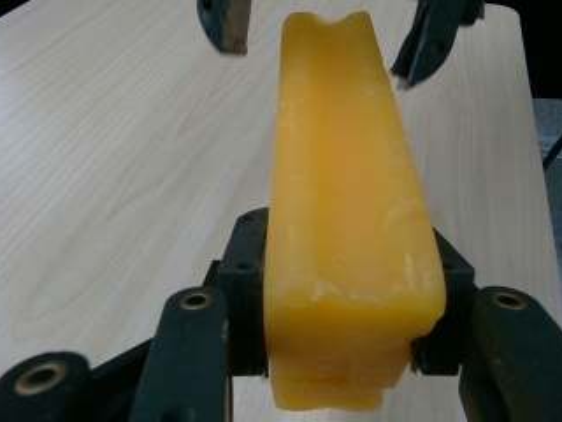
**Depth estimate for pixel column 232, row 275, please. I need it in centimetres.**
7.2 cm

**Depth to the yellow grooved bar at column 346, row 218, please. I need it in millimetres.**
69 mm

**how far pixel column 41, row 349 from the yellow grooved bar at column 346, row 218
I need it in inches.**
7.6 in

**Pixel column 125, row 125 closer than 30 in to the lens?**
Yes

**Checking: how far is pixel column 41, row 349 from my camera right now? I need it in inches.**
7.7 in

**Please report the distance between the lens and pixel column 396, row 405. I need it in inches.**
6.4 in

